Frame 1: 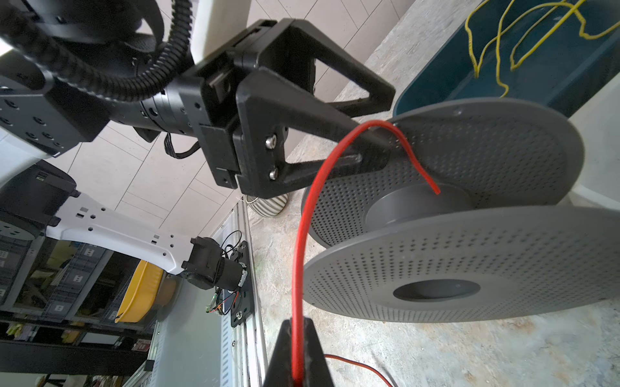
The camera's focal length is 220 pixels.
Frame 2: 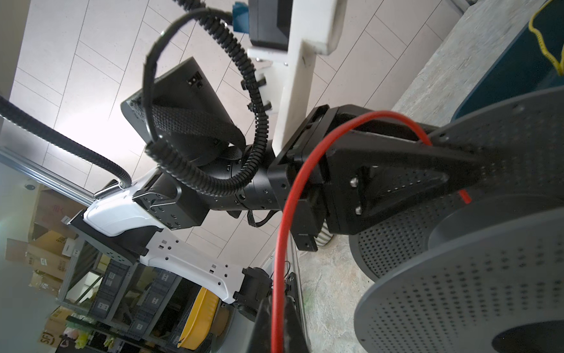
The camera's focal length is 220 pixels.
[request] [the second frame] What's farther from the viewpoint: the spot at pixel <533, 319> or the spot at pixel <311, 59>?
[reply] the spot at pixel <311, 59>
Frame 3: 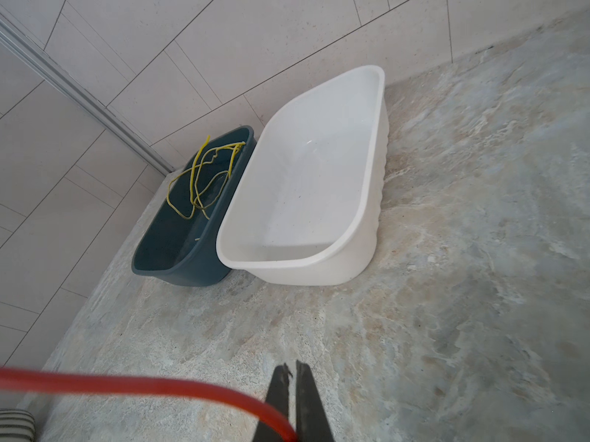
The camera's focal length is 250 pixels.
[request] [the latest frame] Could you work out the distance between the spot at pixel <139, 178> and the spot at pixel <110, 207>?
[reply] about 0.108 metres
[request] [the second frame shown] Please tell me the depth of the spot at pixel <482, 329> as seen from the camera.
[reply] about 0.092 metres
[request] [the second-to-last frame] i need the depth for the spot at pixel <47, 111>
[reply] about 0.652 metres
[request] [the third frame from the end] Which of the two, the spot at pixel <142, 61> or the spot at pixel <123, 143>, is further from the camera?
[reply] the spot at pixel <123, 143>
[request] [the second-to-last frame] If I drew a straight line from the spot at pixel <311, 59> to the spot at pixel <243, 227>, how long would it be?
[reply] about 0.704 metres
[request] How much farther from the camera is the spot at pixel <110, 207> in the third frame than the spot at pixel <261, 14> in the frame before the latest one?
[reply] 0.547 metres
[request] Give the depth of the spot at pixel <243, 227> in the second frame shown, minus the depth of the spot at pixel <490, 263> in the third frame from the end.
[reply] 0.665 metres
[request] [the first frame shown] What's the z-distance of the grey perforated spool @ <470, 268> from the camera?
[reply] about 0.111 metres
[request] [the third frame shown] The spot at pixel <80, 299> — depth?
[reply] about 0.589 metres
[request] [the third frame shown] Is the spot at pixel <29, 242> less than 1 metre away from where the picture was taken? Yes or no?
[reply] yes
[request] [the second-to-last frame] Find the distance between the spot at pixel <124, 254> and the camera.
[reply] about 0.357 metres
